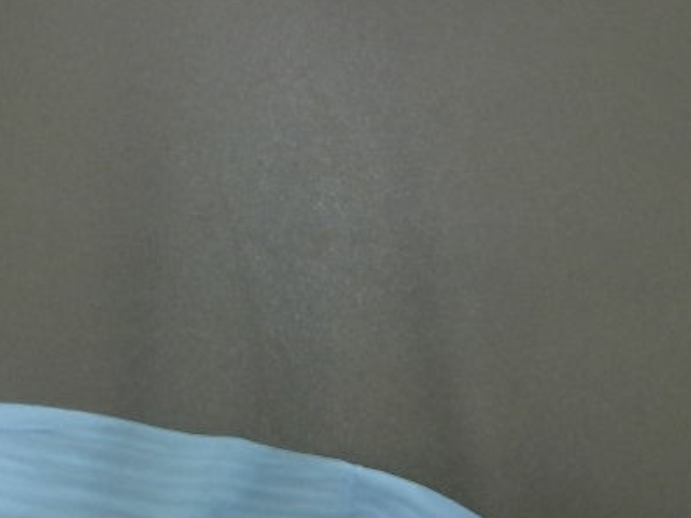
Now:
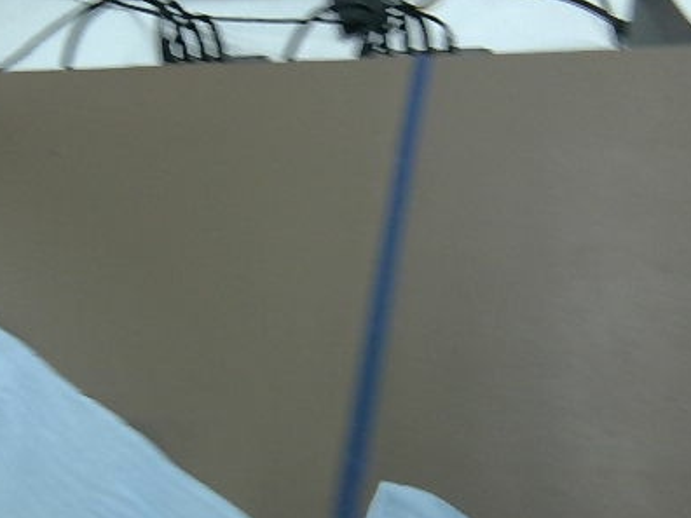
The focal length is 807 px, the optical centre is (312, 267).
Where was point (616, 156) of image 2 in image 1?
out of view
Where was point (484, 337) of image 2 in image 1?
out of view
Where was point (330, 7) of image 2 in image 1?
out of view
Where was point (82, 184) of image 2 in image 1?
out of view
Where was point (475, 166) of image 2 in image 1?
out of view
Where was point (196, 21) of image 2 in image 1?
out of view
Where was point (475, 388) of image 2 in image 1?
out of view
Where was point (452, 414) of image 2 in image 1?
out of view
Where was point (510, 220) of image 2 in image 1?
out of view
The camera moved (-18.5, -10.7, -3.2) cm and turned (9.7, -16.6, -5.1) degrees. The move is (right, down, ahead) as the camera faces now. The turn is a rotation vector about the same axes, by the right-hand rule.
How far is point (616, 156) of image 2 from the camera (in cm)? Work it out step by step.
Same point in image 1: out of view, so can't triangulate
Estimated depth: about 40.1 cm
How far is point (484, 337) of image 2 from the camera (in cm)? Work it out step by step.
Same point in image 1: out of view, so can't triangulate
Estimated depth: about 35.4 cm
